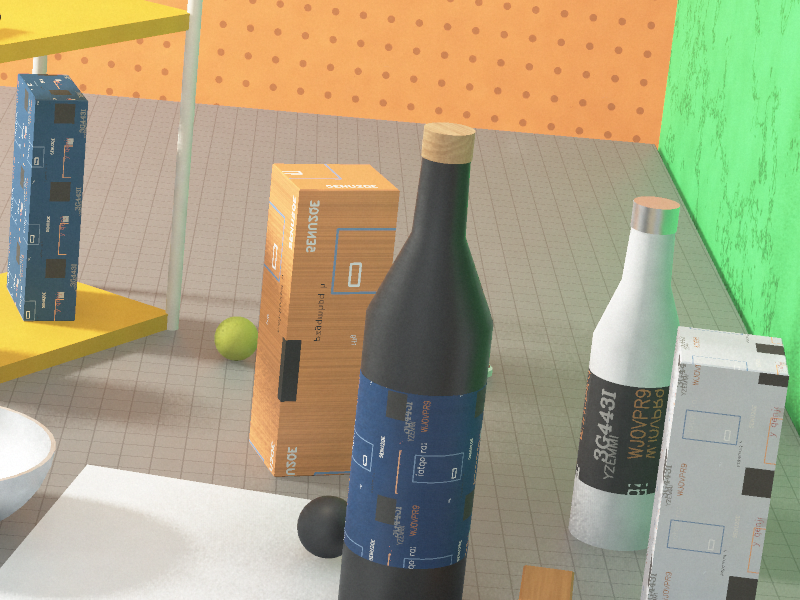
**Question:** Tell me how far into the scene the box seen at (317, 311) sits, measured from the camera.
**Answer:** 1.69 m

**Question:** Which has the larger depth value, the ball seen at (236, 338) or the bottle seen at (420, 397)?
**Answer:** the ball

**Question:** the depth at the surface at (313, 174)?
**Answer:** 1.70 m

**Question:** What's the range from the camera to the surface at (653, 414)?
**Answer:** 1.63 m

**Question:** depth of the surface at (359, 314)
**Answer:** 1.70 m

